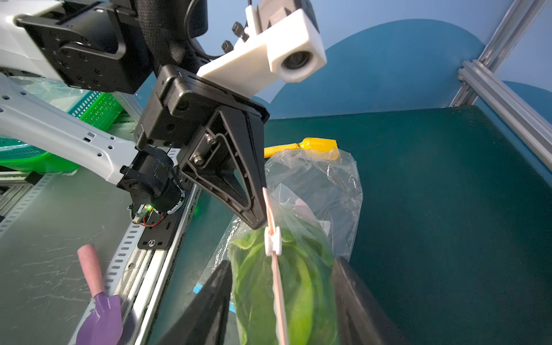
camera to pixel column 384, row 137 longer than camera to pixel column 91, row 96?
(A) Yes (B) No
Answer: B
Estimate the camera's range to pixel column 368, row 279.
(A) 47 centimeters (B) 23 centimeters (C) 33 centimeters (D) 66 centimeters
Answer: C
Depth ordering question: pixel column 306, row 123 in front of pixel column 198, row 173 relative to the camera?
(A) Yes (B) No
Answer: B
Tell me how far into the scene pixel column 247, row 148 sits, measured from the camera.
(A) 14 centimeters (B) 8 centimeters
Answer: A
